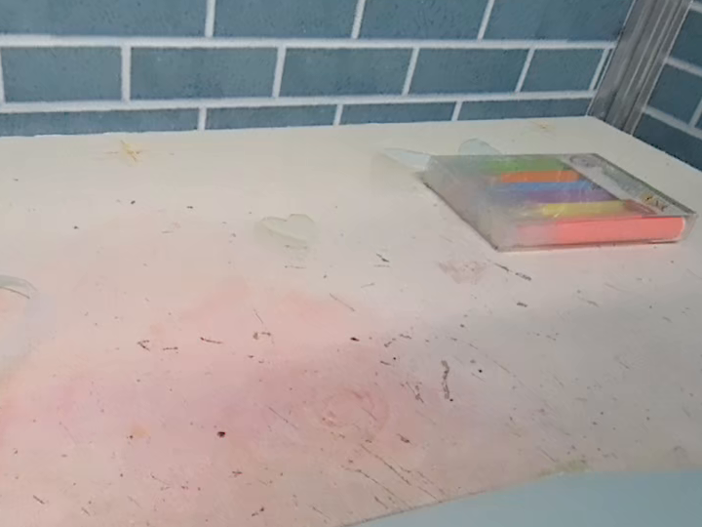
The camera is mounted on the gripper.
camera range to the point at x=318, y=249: 39.7 cm
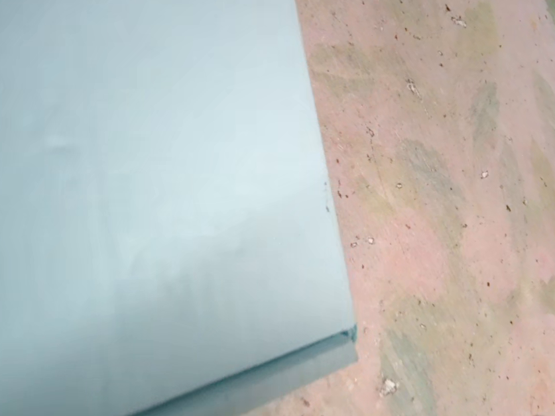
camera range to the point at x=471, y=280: 19.8 cm
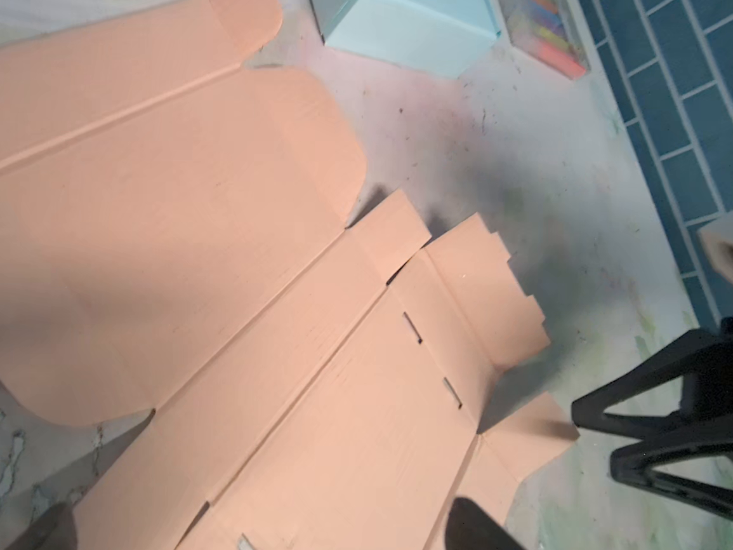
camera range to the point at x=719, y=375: 28.2 cm
